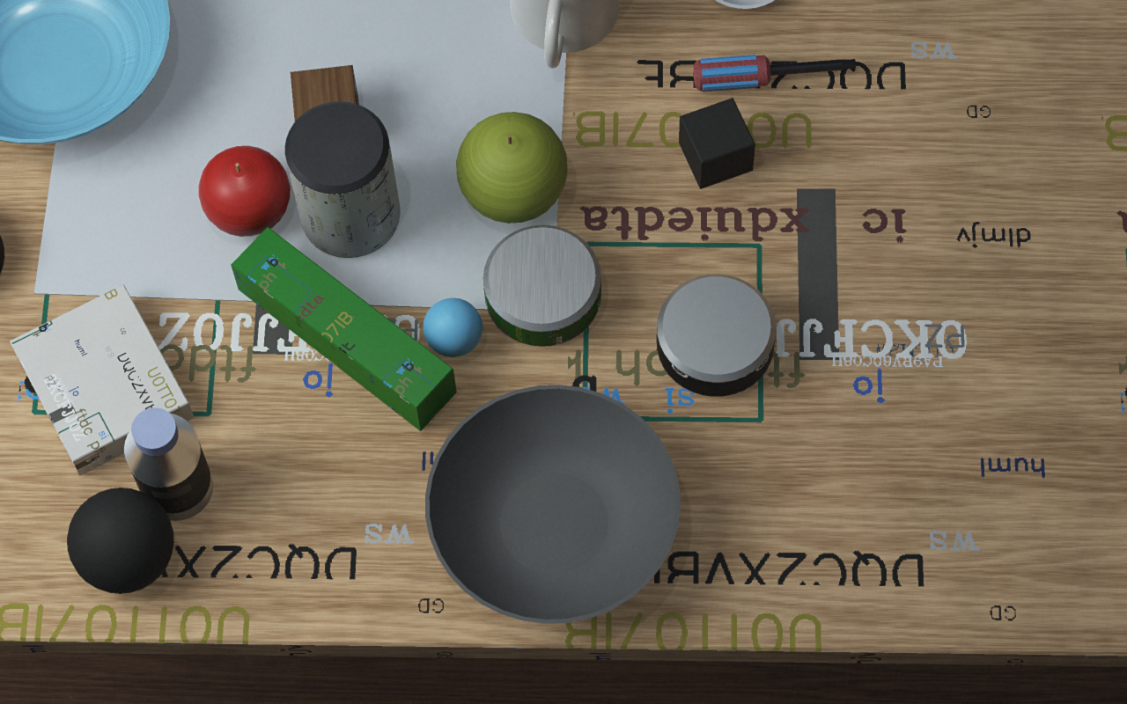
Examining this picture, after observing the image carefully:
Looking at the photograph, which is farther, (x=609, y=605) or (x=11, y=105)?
(x=11, y=105)

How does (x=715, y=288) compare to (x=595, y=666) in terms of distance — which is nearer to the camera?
(x=715, y=288)

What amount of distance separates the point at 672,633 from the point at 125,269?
0.49 meters

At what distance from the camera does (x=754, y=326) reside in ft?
6.33

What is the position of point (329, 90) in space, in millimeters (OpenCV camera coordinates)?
(-173, -193, 2001)

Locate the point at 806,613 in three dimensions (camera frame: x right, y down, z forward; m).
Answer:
(0.169, 0.181, 1.877)

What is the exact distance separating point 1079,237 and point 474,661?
790mm

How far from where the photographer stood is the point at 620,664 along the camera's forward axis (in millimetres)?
2510

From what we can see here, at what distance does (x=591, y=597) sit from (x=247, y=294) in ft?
1.13

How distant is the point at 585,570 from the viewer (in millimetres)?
1889

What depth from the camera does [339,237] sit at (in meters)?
1.96

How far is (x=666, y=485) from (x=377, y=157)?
307 mm

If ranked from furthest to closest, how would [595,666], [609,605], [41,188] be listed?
[595,666] > [41,188] > [609,605]

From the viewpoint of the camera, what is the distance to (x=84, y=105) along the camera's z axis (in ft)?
6.72

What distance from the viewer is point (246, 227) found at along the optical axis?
196.7 centimetres

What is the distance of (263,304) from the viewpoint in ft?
6.45

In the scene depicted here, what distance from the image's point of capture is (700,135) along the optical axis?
1985 mm
